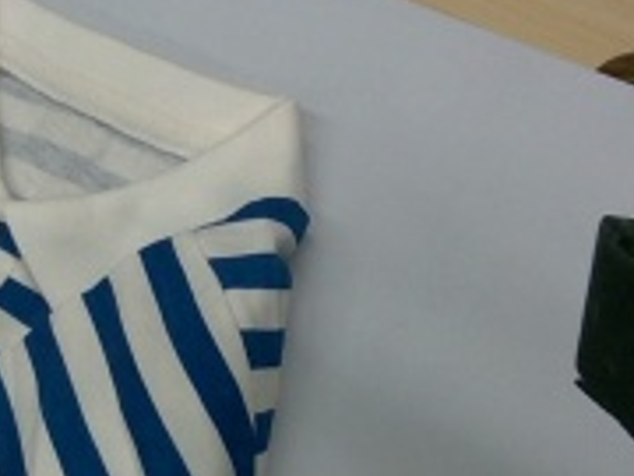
Question: What is the depth value of the sheet at (x=438, y=364)? I need it in millimeters. Leave out the unit.
Answer: 198

Question: What is the depth value of the spot at (x=213, y=89)? I need it in millimeters. Leave out the unit.
Answer: 222

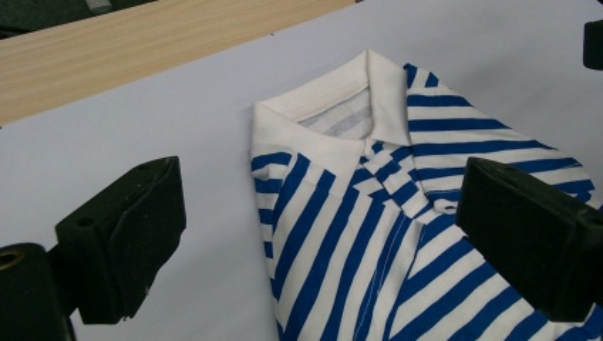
Question: What is the depth value of the spot at (x=566, y=63)? I need it in millimeters. Leave out the unit.
Answer: 308

Question: What is the depth value of the romper at (x=398, y=235)? I need it in millimeters. Leave out the unit.
Answer: 193

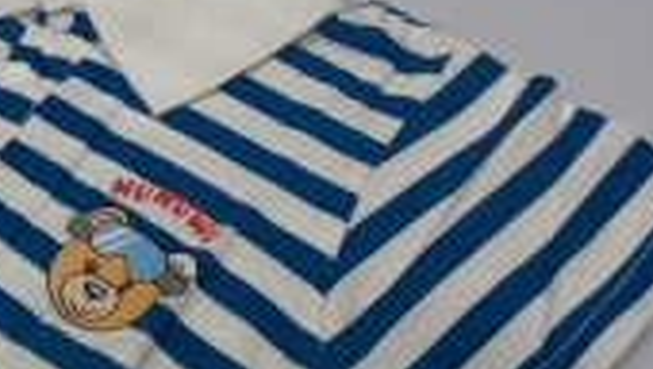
Question: What is the depth value of the romper at (x=28, y=251)? I need it in millimeters. Leave out the unit.
Answer: 217

Question: What is the depth value of the spot at (x=366, y=182)? I need it in millimeters. Leave out the unit.
Answer: 232

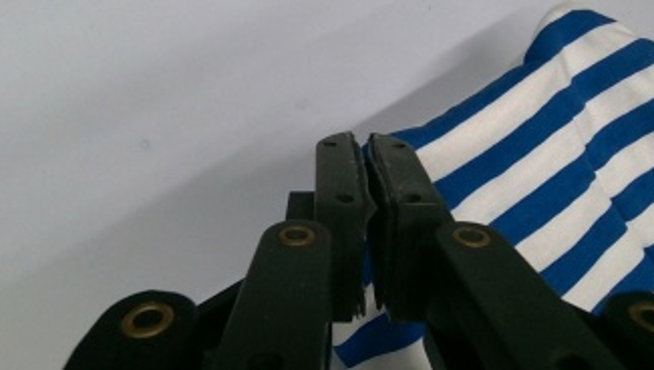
Question: What is the depth value of the spot at (x=294, y=274)? I need it in millimeters. Leave out the unit.
Answer: 67

Question: What is the depth value of the striped cloth at (x=598, y=179)? I need it in millimeters. Leave out the unit.
Answer: 160

